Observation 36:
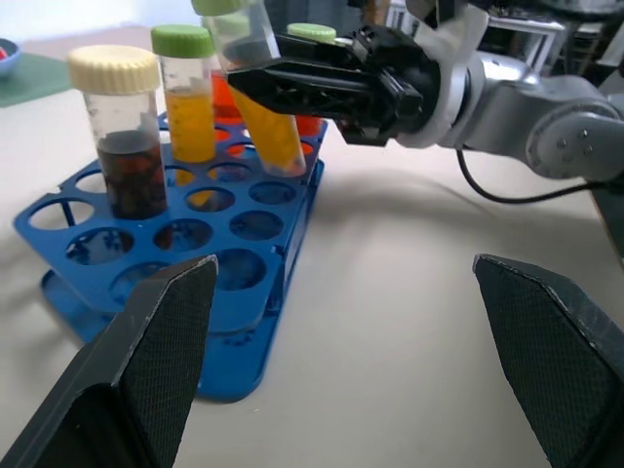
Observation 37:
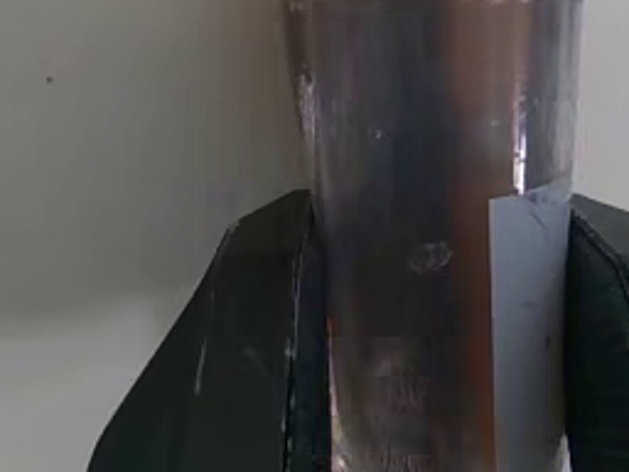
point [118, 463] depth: 6.6cm.
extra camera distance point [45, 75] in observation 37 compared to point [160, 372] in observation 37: 2.4cm.
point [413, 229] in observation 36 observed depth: 29.1cm.
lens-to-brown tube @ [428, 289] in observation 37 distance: 8.2cm.
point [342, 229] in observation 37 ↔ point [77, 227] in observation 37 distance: 3.2cm.
